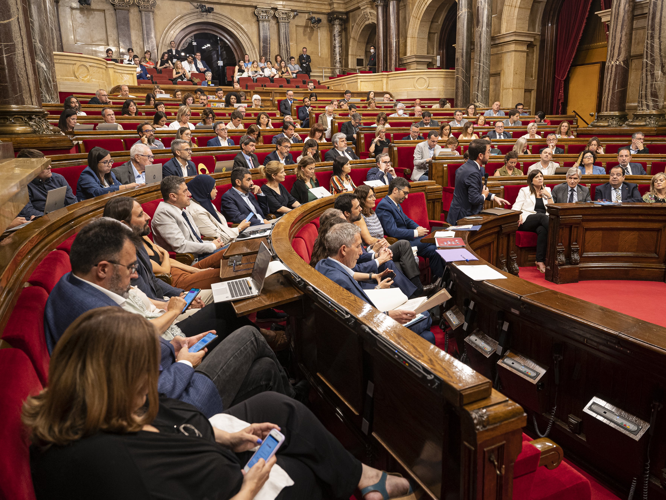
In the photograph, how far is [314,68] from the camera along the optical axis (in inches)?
711

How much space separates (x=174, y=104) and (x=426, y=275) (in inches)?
287

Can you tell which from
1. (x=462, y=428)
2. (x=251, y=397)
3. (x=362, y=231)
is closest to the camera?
(x=462, y=428)

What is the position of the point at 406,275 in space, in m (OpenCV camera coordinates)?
(0.55, 0.19, 3.59)

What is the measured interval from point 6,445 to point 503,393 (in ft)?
6.42

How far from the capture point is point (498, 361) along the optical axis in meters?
2.12

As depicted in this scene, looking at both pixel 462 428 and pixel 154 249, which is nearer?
pixel 462 428

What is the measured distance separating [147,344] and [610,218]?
4192 mm

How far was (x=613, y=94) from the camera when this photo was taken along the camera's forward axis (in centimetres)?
842

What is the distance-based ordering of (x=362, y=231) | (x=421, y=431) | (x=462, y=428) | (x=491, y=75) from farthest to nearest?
(x=491, y=75)
(x=362, y=231)
(x=421, y=431)
(x=462, y=428)

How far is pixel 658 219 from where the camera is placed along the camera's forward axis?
4.02 m

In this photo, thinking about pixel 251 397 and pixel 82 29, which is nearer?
pixel 251 397

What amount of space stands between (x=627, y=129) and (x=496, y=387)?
7.65 meters

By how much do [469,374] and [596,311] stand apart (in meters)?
0.99

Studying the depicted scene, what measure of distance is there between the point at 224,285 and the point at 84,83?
1090 centimetres

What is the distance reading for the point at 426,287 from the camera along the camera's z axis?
3.63 meters

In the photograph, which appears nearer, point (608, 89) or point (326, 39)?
point (608, 89)

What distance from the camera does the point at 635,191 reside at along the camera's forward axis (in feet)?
15.7

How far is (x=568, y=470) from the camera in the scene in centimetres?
153

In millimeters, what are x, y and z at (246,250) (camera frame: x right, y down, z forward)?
(-467, 1, 2644)

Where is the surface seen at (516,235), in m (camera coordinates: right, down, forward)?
(1.78, -0.14, 4.62)

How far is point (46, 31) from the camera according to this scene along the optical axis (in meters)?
6.49

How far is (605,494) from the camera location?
176cm
